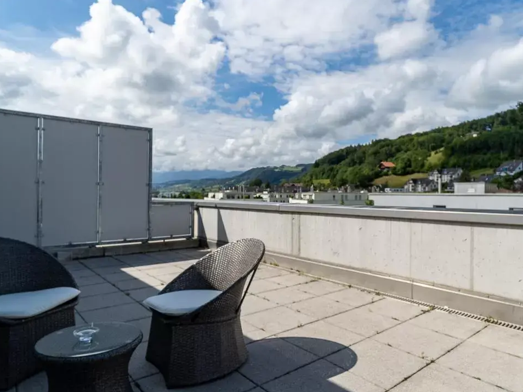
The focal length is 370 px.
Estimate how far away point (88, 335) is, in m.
2.10
